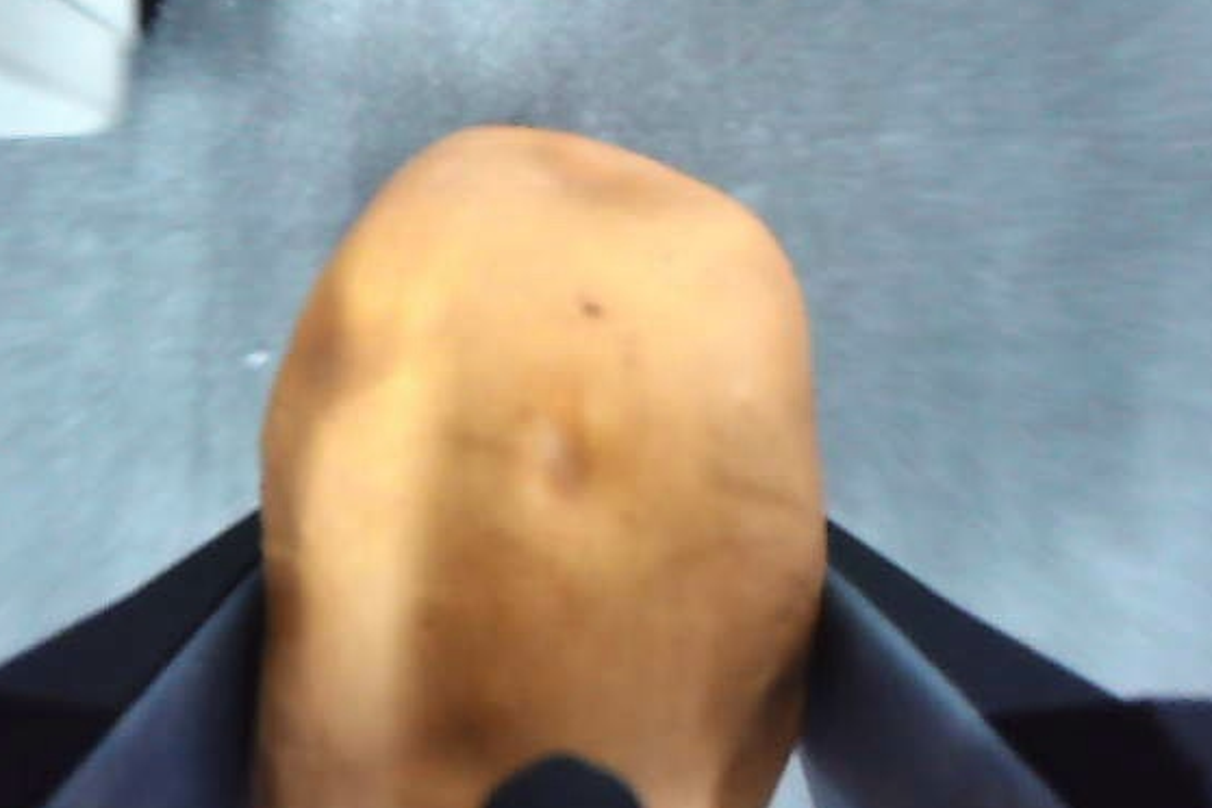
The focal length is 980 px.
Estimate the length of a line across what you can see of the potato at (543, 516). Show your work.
Real size ≈ 6.1 cm
Edge pixels: (540, 758), (549, 131)
Size in the image = √((549 - 540)² + (758 - 131)²) = 627 px
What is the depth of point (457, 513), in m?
0.080
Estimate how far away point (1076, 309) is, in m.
0.148
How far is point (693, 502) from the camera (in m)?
0.085
